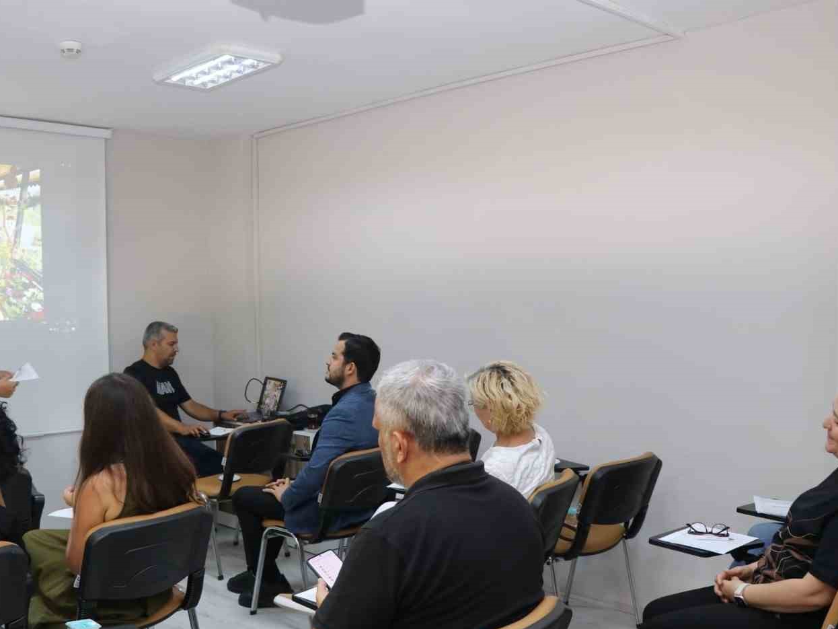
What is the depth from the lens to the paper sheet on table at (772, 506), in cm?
318.0
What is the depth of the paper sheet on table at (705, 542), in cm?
285.7
